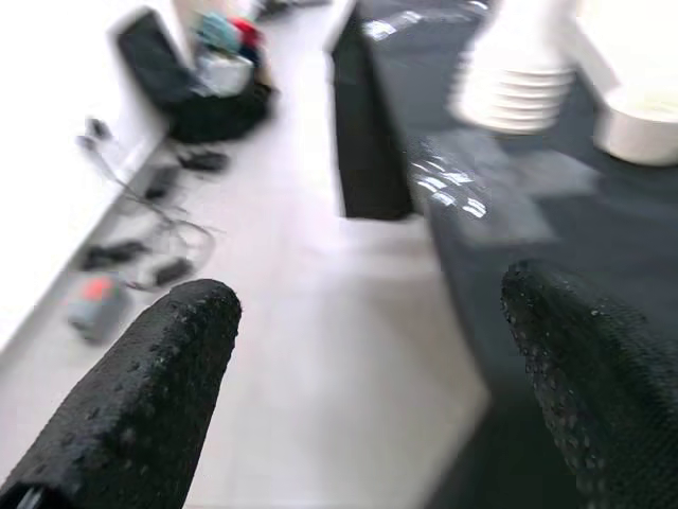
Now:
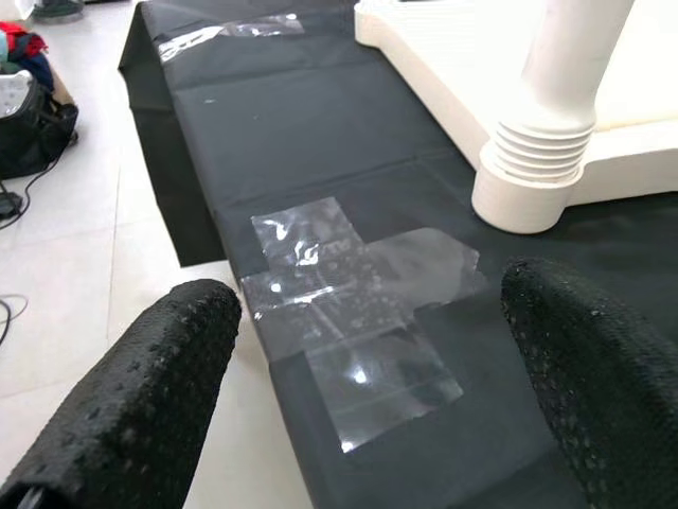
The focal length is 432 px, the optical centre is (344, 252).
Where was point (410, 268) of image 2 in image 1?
[542, 176]
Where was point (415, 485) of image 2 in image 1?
hidden
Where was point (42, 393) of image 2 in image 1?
hidden
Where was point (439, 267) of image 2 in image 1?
[566, 178]
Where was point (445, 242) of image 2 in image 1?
[576, 163]
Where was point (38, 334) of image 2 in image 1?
[228, 259]
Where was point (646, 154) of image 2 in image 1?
out of view
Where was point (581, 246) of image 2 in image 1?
out of view
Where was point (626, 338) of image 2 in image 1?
on the gripper
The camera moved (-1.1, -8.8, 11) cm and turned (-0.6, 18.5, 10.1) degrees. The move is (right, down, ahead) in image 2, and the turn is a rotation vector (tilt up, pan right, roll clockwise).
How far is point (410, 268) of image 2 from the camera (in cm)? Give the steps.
In image 1: (542, 176)
Lens distortion: small
With the camera's turn undone = (542, 176) rotated by (0.6, -18.5, -10.1) degrees = (376, 158)
Parallax in y = 158 - 268 = -110 px
Pixels from centre = 158 - 252 = -94 px
Depth = (focal length * move down - pixels from centre * move ahead) / parallax = (432 * (-8.8) - (-94) * 11) / (-110) = (-3801.6 - (-1034)) / (-110) = -2767.6 / (-110) = 25.2 cm
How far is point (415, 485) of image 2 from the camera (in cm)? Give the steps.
In image 1: hidden, so can't triangulate
Estimated depth ≈ 17.5 cm
